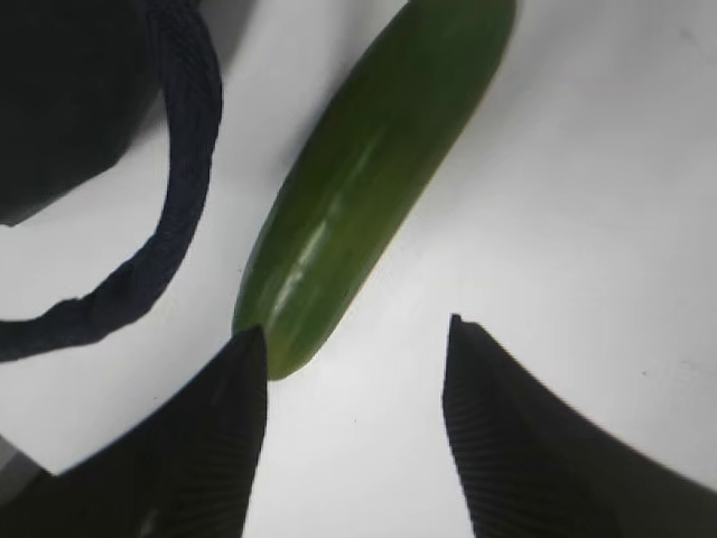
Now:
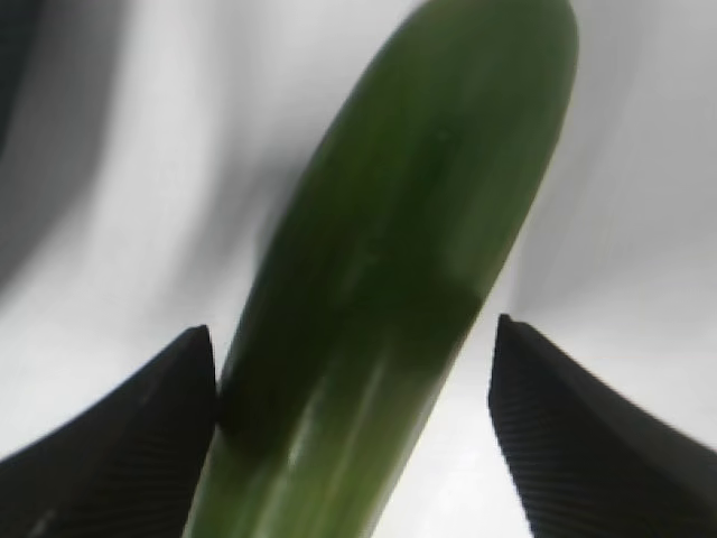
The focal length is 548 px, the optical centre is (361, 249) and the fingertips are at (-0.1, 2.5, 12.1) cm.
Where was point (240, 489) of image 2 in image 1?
[289, 236]
